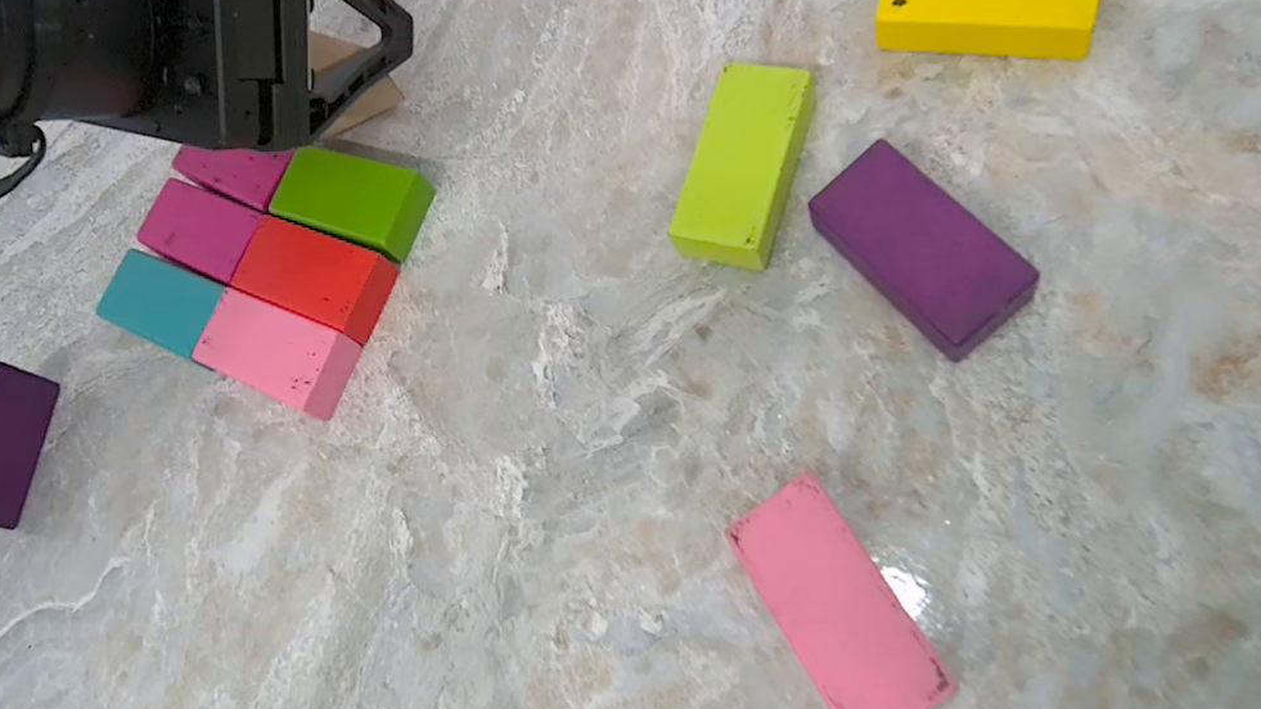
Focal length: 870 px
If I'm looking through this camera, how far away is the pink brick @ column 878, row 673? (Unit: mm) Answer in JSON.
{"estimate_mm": 210}
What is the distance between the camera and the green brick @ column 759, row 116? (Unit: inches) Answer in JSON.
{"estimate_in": 10.7}
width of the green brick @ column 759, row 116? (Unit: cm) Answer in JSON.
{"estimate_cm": 3.1}
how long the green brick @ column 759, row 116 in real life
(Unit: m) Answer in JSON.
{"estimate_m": 0.063}
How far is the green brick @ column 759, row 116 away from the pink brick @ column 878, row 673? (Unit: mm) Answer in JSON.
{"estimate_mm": 156}
